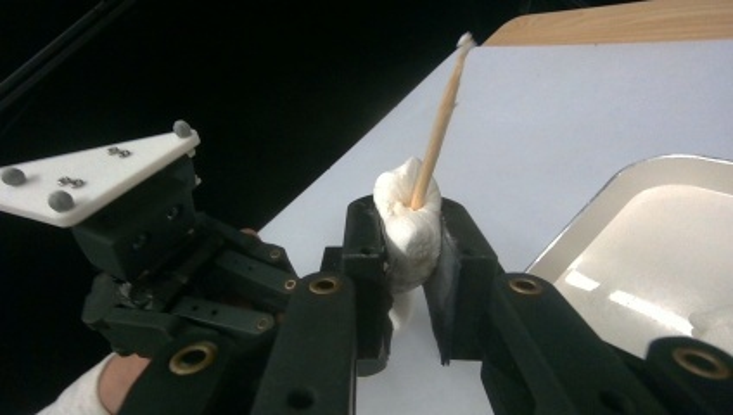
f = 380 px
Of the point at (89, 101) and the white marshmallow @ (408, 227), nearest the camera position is the white marshmallow @ (408, 227).
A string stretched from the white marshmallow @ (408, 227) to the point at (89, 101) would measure 108.7 cm.
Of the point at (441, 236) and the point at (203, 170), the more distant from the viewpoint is the point at (203, 170).
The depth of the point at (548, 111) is 32.5 cm.
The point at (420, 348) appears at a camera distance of 24.3 cm.
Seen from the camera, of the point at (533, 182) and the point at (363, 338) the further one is the point at (533, 182).
